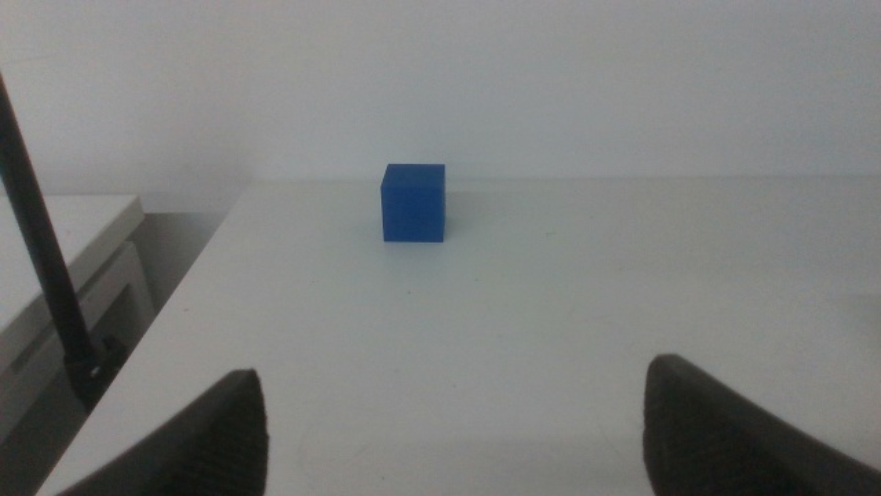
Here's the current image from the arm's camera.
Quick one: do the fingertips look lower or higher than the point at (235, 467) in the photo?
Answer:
higher
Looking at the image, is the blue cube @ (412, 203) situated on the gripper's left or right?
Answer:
left
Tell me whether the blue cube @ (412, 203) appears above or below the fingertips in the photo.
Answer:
above
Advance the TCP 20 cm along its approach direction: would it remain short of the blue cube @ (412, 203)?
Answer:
yes
